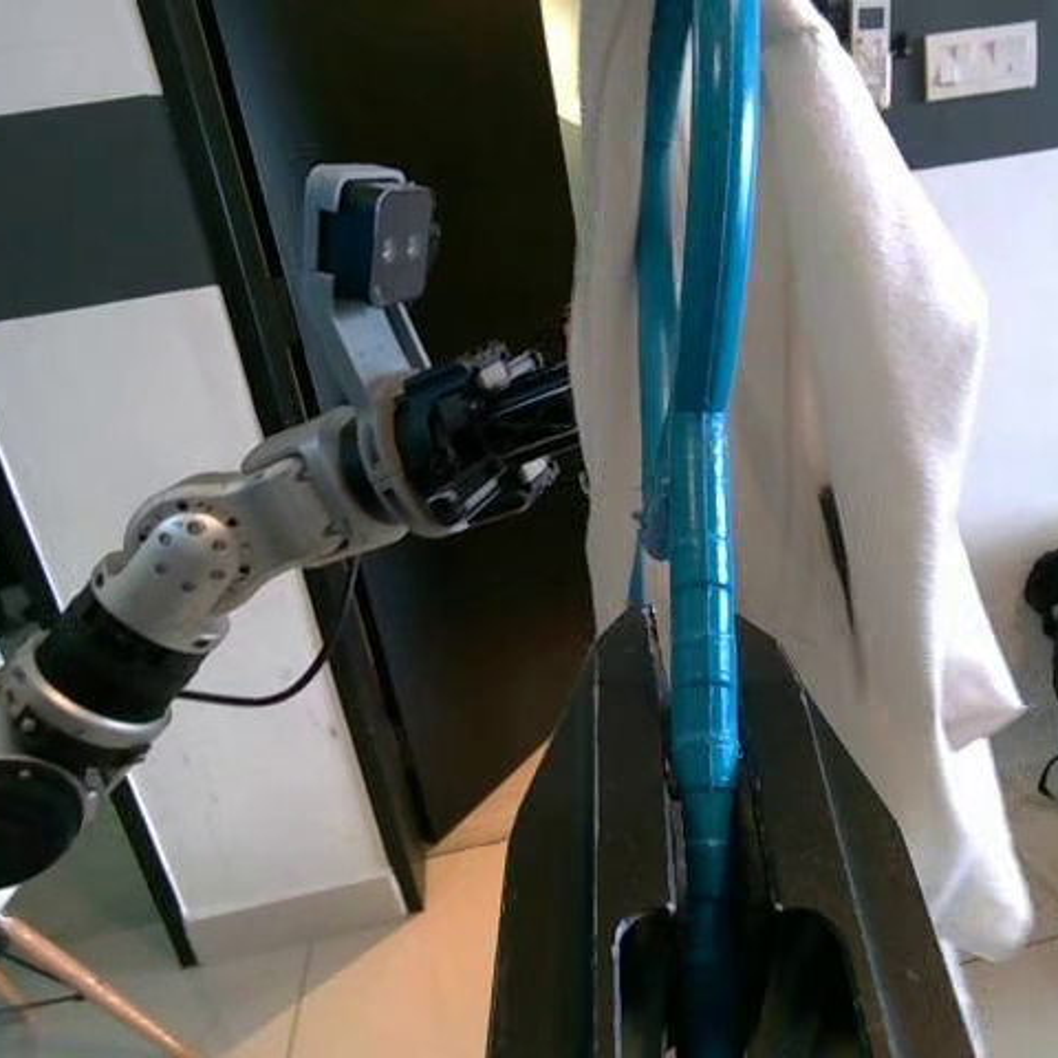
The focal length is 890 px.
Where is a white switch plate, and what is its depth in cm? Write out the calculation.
Pixel: (986, 60)
Edges: (927, 68), (1036, 53)
Span in the image = sqrt((1036 - 927)^2 + (68 - 53)^2) = 110 px
Real span: about 13.9 cm
Depth = focal length * real span / span in the image = 890 * 13.9 / 110 = 112.5 cm
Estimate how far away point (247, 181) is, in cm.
101.4
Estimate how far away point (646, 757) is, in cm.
7.3
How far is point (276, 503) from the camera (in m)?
0.36
